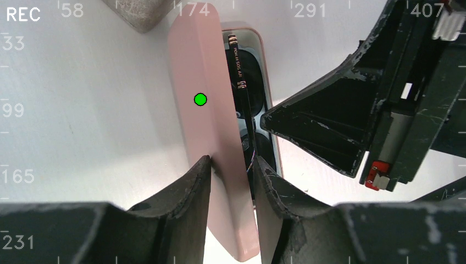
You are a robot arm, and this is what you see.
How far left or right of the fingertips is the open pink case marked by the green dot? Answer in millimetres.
18 millimetres to the left
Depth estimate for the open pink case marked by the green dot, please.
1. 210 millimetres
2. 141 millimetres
2.
